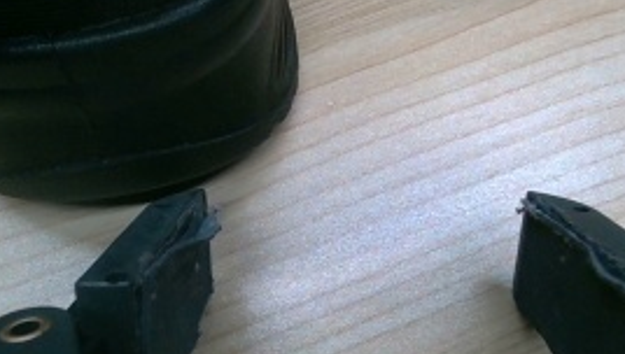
<question>What's the camera depth reading for pixel (43, 19)?</question>
<answer>The z-distance from the camera to pixel (43, 19) is 0.084 m.</answer>
<question>So how much further back is pixel (472, 61) than pixel (73, 122), then?</question>
<answer>With pixel (73, 122) set to zero depth, pixel (472, 61) sits at 0.044 m.</answer>
<question>Give me the depth of pixel (395, 131).</question>
<answer>In camera coordinates, pixel (395, 131) has a depth of 0.129 m.</answer>
